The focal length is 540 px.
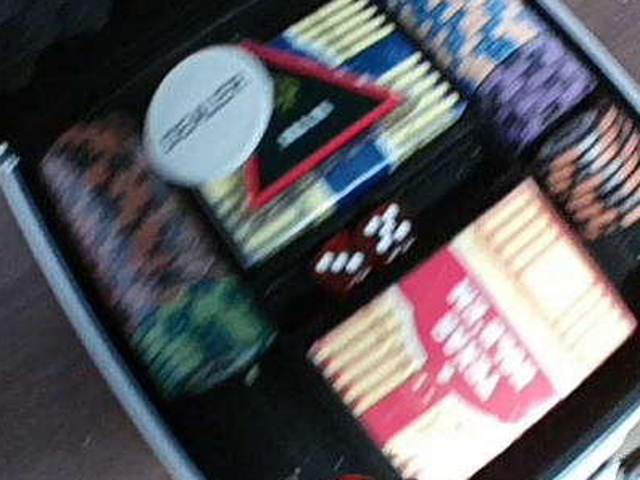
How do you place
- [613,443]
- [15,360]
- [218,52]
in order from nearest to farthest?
[613,443]
[218,52]
[15,360]

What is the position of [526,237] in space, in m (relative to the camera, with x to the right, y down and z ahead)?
(0.068, -0.001, 0.169)

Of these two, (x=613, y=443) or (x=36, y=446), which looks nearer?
(x=613, y=443)

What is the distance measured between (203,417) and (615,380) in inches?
5.32

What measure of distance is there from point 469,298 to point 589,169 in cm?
5.7

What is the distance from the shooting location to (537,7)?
0.182m

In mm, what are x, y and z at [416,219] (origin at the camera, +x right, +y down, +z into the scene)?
(35, -7, 192)

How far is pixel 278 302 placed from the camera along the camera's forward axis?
18.0 cm

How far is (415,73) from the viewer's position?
18.2cm

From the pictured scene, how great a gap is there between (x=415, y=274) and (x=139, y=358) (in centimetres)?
9.2

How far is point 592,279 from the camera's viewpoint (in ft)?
0.541

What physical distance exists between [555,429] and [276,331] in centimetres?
9.6

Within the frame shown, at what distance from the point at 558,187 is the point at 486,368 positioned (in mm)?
64

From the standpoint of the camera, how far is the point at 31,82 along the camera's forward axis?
17.1 cm

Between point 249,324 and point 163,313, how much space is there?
26 millimetres

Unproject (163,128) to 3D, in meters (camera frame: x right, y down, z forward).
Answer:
(-0.054, -0.038, 0.179)

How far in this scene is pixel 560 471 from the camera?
14.4cm

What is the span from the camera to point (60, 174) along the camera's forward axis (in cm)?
16.6

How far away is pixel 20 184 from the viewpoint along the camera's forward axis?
0.574ft

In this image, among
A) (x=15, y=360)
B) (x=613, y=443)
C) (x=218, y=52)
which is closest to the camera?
(x=613, y=443)

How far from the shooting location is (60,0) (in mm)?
148

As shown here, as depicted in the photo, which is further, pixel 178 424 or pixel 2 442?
pixel 2 442

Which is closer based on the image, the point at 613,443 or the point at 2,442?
the point at 613,443
